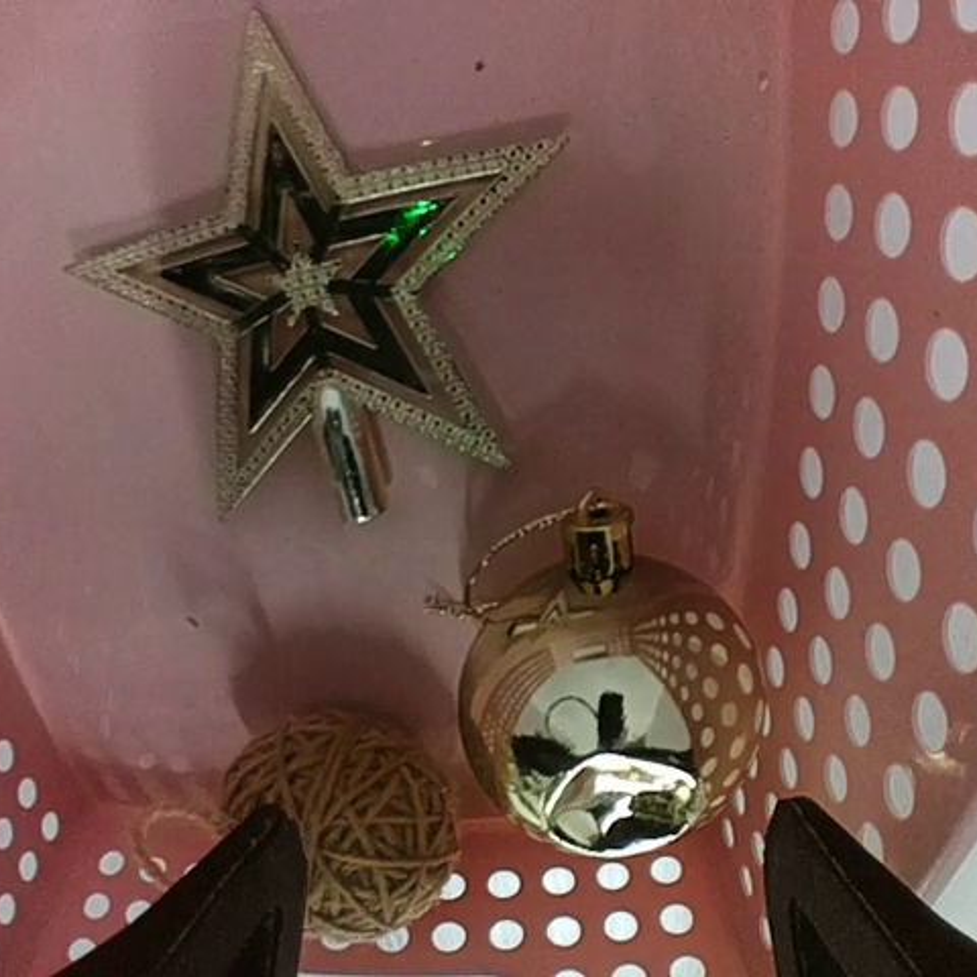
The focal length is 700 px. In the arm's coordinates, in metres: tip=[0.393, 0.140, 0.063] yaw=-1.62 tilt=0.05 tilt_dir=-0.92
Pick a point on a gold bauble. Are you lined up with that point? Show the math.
Gold bauble: pixel (609, 697)
Going straight down, the gripper lands at: (530, 762)
Error right in the picture ≈ 0.014 m
Error up in the picture ≈ 0.010 m
Picture right, in the arm's axes = (cos(yaw), sin(yaw)) = (cos(-1.62), sin(-1.62)) = (-0.049, -0.999)
Picture up, in the arm's axes = (-sin(yaw), cos(yaw)) = (0.999, -0.049)
Move = error right · picture right + error up · picture up = 0.014 · (-0.049, -0.999) + 0.010 · (0.999, -0.049) = (0.009, -0.014) m
Goal = tip + move = (0.393, 0.140) + (0.009, -0.014) = (0.402, 0.126) m
Length of the move = √(0.009² + (-0.014)²) = 0.017 m
Lined up (within 0.02 m)? 0.017 < 0.02, so yes
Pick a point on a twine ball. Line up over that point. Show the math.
Twine ball: pixel (371, 802)
Going straight down, the gripper lands at: (530, 762)
Error right in the picture ≈ -0.032 m
Error up in the picture ≈ -0.027 m
Picture right, in the arm's axes = (cos(yaw), sin(yaw)) = (cos(-1.62), sin(-1.62)) = (-0.049, -0.999)
Picture up, in the arm's axes = (-sin(yaw), cos(yaw)) = (0.999, -0.049)
Move = error right · picture right + error up · picture up = -0.032 · (-0.049, -0.999) + (-0.027) · (0.999, -0.049) = (-0.025, 0.033) m
Goal = tip + move = (0.393, 0.140) + (-0.025, 0.033) = (0.368, 0.173) m
Length of the move = √((-0.025)² + 0.033²) = 0.041 m
Lined up before moving (within 0.02 m)? 0.041 ≥ 0.02, so no
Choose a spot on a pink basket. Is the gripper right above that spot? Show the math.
Pink basket: pixel (835, 296)
Going straight down, the gripper lands at: (530, 762)
Error right in the picture ≈ 0.051 m
Error up in the picture ≈ 0.071 m
Picture right, in the arm's axes = (cos(yaw), sin(yaw)) = (cos(-1.62), sin(-1.62)) = (-0.049, -0.999)
Picture up, in the arm's axes = (-sin(yaw), cos(yaw)) = (0.999, -0.049)
Move = error right · picture right + error up · picture up = 0.051 · (-0.049, -0.999) + 0.071 · (0.999, -0.049) = (0.068, -0.054) m
Goal = tip + move = (0.393, 0.140) + (0.068, -0.054) = (0.461, 0.086) m
Length of the move = √(0.068² + (-0.054)²) = 0.087 m
Lined up (within 0.02 m)? 0.087 ≥ 0.02, so no
